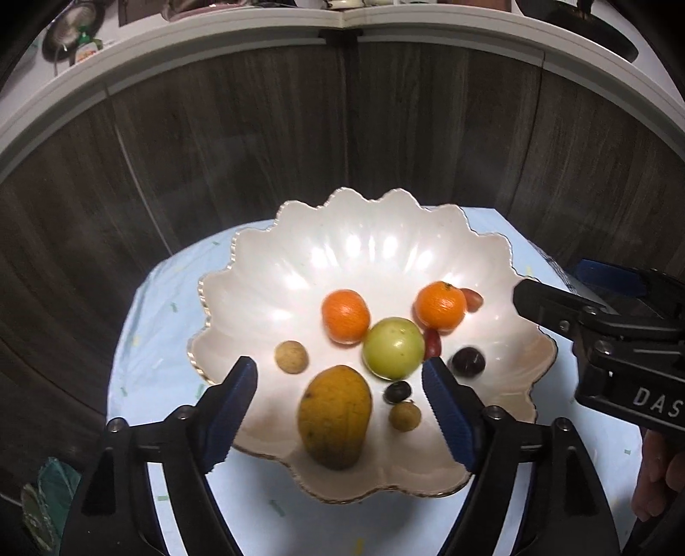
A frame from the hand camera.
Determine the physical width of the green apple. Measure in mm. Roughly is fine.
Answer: 46
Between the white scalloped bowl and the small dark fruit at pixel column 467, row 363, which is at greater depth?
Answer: white scalloped bowl
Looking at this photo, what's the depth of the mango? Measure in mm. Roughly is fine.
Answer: 147
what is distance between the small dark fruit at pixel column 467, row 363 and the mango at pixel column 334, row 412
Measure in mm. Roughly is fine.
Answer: 106
